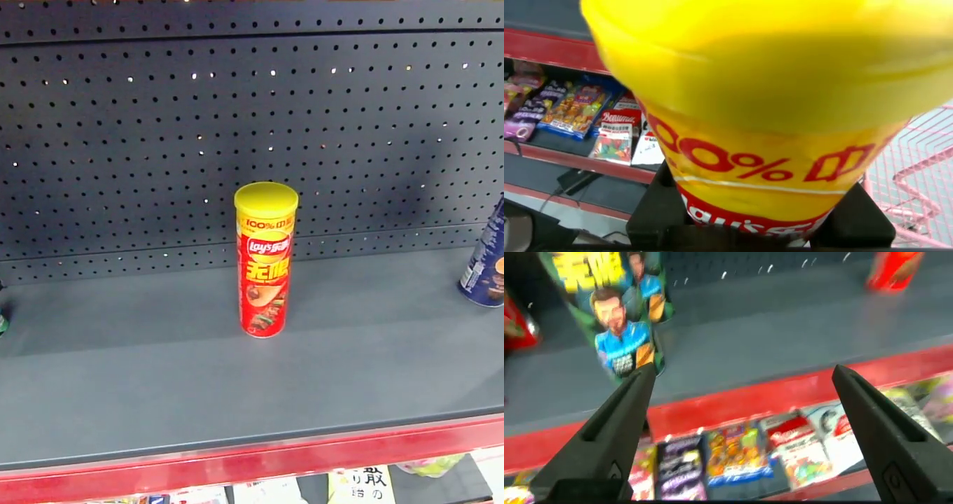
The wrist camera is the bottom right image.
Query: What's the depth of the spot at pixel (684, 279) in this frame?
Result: Roughly 17.9 inches
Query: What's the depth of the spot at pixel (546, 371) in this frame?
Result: Roughly 11.7 inches
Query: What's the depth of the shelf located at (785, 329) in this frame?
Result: Roughly 13.1 inches
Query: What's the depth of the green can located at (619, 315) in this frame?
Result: Roughly 8.2 inches
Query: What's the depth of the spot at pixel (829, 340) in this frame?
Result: Roughly 12.0 inches
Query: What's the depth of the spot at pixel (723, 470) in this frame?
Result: Roughly 22.6 inches
